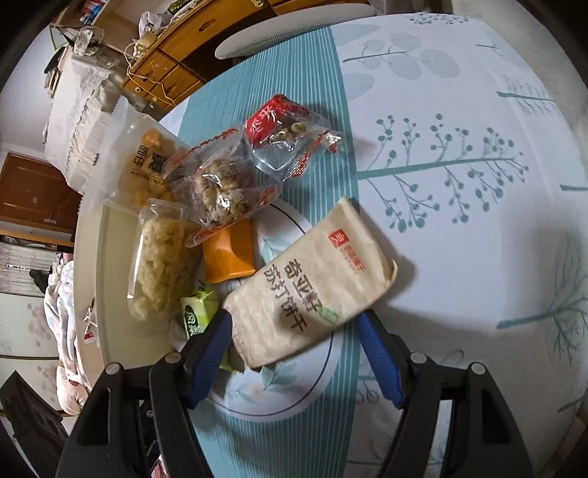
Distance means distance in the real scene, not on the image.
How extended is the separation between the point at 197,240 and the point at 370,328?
116 millimetres

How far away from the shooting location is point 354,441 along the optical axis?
0.12m

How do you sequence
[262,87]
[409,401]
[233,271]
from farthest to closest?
1. [262,87]
2. [233,271]
3. [409,401]

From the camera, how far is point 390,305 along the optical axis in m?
0.12

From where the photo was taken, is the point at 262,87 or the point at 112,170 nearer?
the point at 112,170

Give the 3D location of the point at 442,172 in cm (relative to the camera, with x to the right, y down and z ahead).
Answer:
(9.1, -5.0, 11.2)

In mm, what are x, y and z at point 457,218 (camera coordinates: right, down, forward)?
(95, -21, 106)

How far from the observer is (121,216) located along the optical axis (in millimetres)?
159

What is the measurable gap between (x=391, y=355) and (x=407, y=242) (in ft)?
0.23

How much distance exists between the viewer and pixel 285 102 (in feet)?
0.42

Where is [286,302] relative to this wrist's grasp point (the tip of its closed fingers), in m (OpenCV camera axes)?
(-0.007, -0.007, 0.007)

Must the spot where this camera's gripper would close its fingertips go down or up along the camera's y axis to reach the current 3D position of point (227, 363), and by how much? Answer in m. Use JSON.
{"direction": "down", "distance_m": 0.053}

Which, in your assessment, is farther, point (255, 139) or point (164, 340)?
point (164, 340)

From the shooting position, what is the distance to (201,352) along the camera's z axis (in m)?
0.08

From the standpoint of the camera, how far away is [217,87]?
0.755 ft

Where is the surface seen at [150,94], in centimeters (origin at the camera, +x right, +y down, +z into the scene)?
(-77.1, -84.7, 78.3)

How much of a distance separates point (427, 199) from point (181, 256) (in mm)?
178

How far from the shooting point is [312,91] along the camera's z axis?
16.1 cm

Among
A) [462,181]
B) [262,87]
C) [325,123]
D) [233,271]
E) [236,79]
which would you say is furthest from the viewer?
[236,79]

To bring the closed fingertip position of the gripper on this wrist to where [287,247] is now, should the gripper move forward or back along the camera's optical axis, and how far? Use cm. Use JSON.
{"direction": "forward", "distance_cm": 2.6}

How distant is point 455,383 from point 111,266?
24.4 cm

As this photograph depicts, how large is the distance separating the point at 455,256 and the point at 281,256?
107 millimetres

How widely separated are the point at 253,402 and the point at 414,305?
14.6 centimetres

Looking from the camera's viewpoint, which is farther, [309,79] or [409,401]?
[309,79]

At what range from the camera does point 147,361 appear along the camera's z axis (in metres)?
0.17

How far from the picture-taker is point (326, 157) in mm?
149

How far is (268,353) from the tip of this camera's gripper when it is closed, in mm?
36
